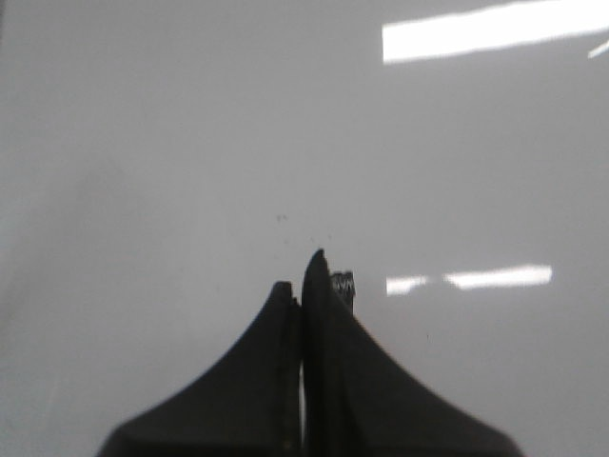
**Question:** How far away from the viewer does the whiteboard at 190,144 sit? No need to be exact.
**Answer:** 436 millimetres

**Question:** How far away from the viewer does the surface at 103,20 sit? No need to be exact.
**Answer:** 478 millimetres

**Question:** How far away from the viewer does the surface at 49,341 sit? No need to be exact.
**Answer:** 407 millimetres

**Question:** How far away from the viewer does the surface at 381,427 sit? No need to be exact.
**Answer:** 61 millimetres

